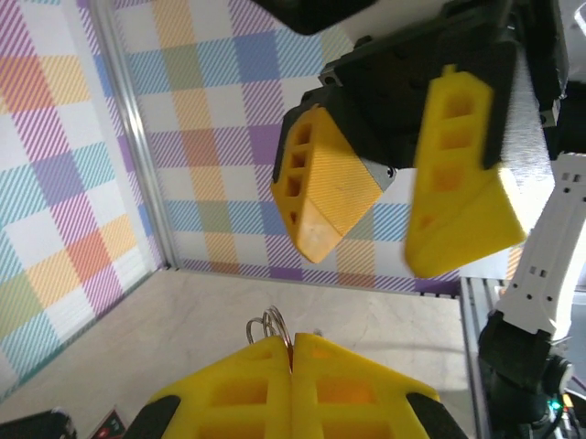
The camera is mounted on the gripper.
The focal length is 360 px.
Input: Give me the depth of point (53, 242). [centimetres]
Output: 69.6
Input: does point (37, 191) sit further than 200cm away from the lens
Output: Nope.
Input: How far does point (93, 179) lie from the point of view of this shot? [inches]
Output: 30.7
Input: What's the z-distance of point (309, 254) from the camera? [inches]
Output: 5.7
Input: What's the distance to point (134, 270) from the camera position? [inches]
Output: 35.3
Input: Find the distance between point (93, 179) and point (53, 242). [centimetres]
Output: 16.0
